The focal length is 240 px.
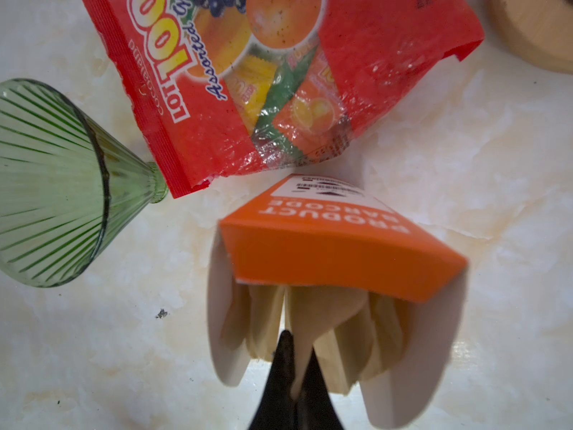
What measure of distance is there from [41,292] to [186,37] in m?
0.273

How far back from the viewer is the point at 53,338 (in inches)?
9.85

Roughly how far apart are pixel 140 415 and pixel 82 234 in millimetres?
185

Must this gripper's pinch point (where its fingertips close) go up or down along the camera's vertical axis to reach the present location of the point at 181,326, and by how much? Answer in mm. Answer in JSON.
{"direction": "down", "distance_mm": 42}

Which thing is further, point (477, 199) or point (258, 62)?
point (477, 199)

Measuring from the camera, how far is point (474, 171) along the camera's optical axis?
0.145 metres

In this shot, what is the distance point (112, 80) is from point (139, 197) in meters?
0.110

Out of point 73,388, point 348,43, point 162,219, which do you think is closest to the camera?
point 348,43

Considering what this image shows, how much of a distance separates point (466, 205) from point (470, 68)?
78mm

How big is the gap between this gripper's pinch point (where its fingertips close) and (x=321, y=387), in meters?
0.031

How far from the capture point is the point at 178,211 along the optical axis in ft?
0.648

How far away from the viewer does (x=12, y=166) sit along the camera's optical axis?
139mm

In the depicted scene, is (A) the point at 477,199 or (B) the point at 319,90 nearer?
(B) the point at 319,90

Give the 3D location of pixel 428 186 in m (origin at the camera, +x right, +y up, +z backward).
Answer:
(0.092, 0.018, -0.153)

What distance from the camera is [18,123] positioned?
5.12 inches

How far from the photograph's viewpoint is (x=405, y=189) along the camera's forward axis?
0.512ft

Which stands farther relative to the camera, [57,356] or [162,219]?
[57,356]

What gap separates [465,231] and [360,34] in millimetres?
128

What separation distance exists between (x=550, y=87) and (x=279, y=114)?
15.8 cm

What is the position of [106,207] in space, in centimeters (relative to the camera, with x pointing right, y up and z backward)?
(-8.2, 0.4, -11.4)

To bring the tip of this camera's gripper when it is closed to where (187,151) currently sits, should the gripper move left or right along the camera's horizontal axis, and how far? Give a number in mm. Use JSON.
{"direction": "left", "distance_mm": 61}

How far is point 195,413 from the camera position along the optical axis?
223 millimetres

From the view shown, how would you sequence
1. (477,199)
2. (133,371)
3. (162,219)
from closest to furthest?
(477,199), (162,219), (133,371)

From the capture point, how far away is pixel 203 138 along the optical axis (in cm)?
13.5

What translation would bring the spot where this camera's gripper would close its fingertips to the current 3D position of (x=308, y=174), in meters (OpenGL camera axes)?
(0.013, 0.073, -0.072)

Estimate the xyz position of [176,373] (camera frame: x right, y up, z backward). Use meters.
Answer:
(-0.096, -0.129, -0.221)

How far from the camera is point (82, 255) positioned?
13.9 centimetres
